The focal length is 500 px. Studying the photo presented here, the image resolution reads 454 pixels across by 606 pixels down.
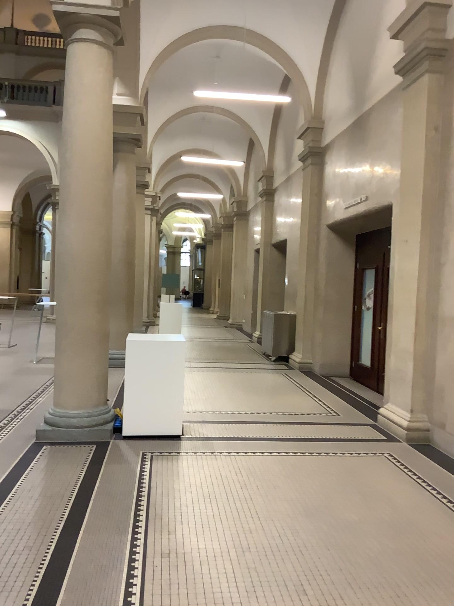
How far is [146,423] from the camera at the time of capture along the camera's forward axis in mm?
4824

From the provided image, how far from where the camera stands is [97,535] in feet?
10.2

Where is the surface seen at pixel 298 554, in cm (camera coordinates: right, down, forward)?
(43, 153, 300)

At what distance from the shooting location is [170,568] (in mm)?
2801

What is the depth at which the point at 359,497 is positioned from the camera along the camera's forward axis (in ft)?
12.6

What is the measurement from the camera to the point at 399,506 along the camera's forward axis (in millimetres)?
3730

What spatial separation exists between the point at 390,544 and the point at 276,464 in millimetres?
1430

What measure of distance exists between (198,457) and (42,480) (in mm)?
1335

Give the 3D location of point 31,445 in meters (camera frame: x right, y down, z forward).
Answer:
(-1.79, 1.36, 4.61)

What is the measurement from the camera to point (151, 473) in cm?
410

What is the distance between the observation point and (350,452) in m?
4.88

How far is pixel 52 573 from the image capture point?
2697 millimetres

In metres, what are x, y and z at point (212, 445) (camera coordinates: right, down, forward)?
(-0.13, 1.43, 4.84)

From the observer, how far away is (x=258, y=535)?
3.20 metres
